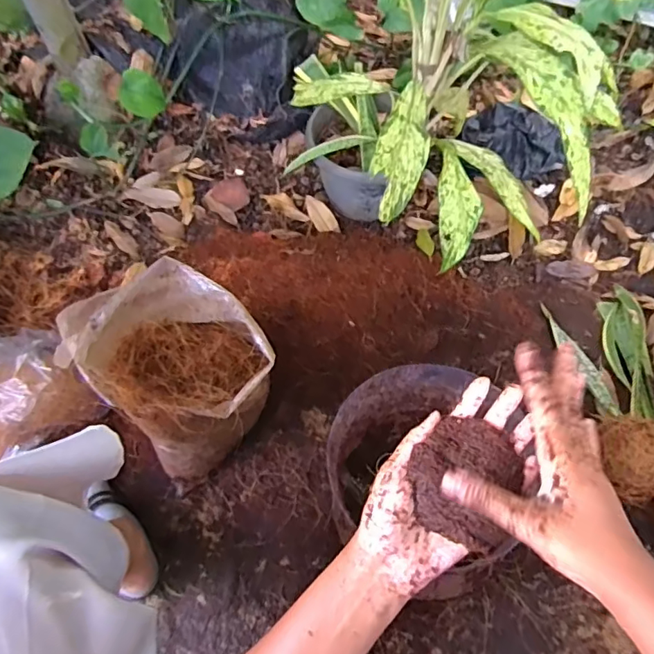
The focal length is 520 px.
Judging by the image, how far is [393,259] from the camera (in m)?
1.01

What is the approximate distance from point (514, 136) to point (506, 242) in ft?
0.77

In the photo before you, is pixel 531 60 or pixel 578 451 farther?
pixel 531 60

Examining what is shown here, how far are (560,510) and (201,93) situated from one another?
112.3cm

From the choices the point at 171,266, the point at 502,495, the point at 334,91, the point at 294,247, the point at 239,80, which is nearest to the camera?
the point at 502,495

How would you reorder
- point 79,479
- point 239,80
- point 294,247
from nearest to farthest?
1. point 79,479
2. point 294,247
3. point 239,80

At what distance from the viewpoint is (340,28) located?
1069mm

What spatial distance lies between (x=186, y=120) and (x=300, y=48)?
0.29m

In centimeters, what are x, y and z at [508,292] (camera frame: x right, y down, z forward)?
(36.0, -6.9, 103.9)

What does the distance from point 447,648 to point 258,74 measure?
110.4cm

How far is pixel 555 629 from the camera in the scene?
28.27 inches

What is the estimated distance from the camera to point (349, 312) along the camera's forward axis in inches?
35.98

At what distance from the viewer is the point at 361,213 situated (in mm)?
1064

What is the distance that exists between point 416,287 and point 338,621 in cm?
72.9

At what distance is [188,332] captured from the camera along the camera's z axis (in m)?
0.73

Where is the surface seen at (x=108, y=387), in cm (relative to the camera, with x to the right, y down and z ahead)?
(-25.4, 7.0, 60.9)

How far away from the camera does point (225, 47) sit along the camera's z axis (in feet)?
3.49

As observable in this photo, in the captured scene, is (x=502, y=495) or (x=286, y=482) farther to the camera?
(x=286, y=482)

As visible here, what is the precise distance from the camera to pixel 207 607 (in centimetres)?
73.6

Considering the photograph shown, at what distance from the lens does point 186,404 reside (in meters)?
0.64

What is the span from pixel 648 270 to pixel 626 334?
0.19 meters

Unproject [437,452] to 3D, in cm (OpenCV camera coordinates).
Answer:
(7.9, 9.0, 37.7)

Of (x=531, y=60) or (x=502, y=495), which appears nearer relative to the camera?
(x=502, y=495)
